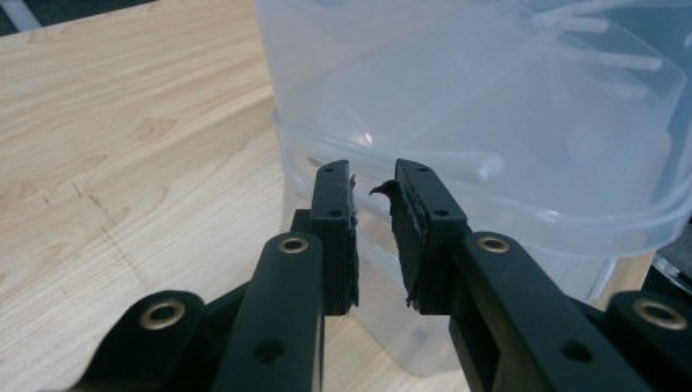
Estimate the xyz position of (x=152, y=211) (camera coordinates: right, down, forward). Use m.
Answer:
(-0.154, 0.012, 0.281)

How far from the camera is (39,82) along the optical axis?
12.82 inches

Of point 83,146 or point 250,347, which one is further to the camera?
point 83,146

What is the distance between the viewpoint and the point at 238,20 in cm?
44.0

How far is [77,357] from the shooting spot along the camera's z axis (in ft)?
0.72

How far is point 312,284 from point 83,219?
0.28 metres

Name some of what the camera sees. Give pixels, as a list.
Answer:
- lid [492, 107]

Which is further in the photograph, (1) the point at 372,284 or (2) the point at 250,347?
(1) the point at 372,284

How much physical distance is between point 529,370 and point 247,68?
407 millimetres

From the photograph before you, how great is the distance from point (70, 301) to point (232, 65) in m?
0.27

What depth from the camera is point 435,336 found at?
0.27 meters

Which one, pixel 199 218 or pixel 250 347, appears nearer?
pixel 250 347

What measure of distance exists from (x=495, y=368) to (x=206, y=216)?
0.26 metres

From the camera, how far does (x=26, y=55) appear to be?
0.34 metres

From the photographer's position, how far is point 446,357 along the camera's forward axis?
0.874ft

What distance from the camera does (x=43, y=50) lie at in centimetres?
34.7

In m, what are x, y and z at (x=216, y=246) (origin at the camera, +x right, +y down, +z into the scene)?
(-0.102, 0.040, 0.276)

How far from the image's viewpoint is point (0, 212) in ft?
0.84
